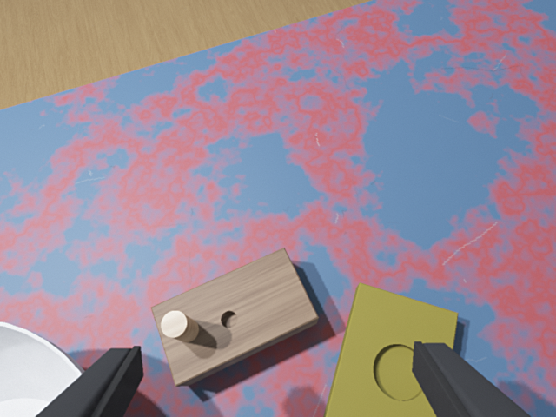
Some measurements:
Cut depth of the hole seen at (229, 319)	0.4 cm
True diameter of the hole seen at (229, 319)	0.7 cm
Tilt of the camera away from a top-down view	24 deg
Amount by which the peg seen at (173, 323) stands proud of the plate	1.9 cm
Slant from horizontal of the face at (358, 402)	0 deg
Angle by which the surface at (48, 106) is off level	0 deg
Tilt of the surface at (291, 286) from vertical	90 deg
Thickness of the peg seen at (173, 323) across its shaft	0.9 cm
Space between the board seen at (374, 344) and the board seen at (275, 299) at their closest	1.3 cm
